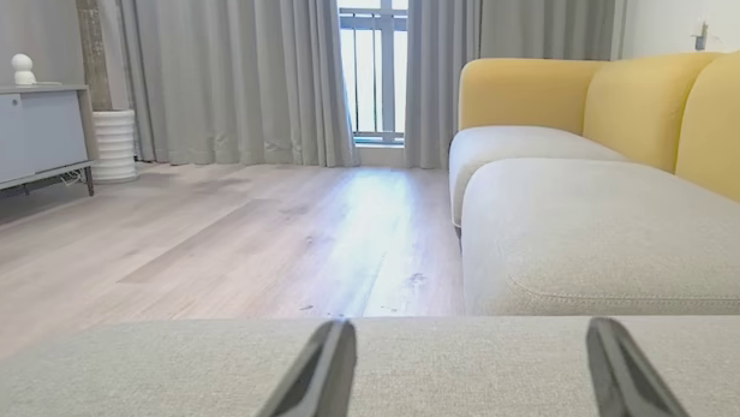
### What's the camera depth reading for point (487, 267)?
0.85m

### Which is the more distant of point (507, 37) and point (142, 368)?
point (507, 37)

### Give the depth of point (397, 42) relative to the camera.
3.85m

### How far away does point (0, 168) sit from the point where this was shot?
2.39m

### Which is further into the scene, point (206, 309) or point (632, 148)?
point (632, 148)

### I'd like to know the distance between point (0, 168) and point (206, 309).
1.33m

